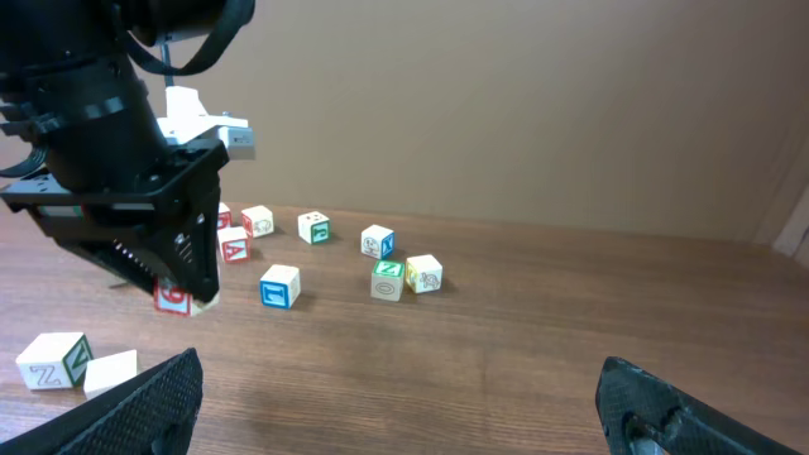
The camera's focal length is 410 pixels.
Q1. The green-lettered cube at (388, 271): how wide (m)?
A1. 0.032

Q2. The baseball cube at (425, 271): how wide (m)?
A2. 0.039

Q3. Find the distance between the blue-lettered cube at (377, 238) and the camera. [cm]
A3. 50.6

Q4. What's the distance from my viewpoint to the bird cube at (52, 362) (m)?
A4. 0.294

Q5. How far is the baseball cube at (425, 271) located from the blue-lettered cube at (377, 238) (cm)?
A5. 9.1

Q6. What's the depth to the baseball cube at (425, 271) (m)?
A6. 0.442

